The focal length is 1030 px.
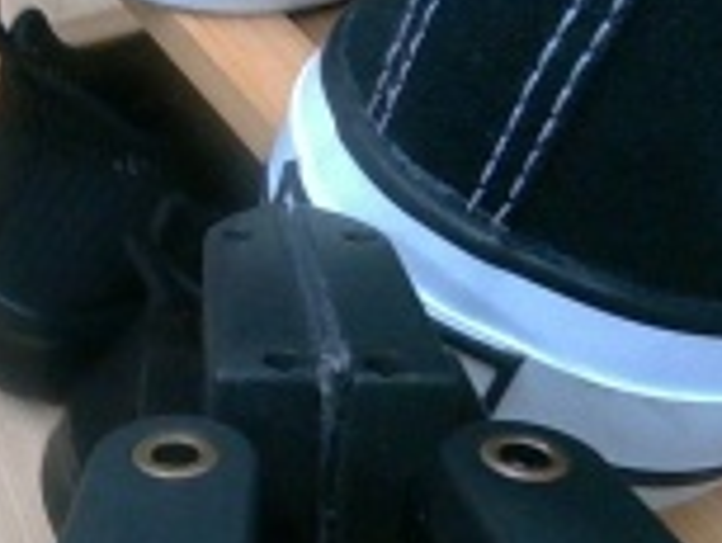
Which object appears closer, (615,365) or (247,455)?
(247,455)

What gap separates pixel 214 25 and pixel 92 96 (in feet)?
0.319

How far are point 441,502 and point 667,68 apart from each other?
2.60 inches

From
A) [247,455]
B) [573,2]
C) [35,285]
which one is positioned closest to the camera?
[247,455]

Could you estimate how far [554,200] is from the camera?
0.427ft

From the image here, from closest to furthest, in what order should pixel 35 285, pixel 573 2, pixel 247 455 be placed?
pixel 247 455 < pixel 573 2 < pixel 35 285

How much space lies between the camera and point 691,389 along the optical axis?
0.443 feet

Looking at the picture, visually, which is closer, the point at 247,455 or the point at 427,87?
the point at 247,455

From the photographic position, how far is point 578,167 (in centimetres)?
12.8

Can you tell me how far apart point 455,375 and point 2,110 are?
224 mm

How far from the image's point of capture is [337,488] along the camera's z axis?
0.277 ft

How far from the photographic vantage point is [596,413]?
13.6 centimetres

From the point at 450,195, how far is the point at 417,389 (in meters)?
0.051

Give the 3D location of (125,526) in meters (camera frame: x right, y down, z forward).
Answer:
(-0.016, 0.017, 0.066)

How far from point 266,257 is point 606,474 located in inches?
1.71

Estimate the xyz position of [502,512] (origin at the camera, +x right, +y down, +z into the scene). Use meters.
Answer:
(0.009, 0.016, 0.072)

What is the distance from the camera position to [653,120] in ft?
0.408

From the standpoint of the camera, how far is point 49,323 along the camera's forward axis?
30.1 cm

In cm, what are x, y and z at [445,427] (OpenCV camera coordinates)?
(0.6, 1.2, 8.5)

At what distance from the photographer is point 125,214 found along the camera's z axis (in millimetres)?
285

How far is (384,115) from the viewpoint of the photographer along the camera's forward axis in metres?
0.126

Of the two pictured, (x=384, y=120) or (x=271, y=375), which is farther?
(x=384, y=120)

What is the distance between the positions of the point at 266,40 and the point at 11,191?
0.133m
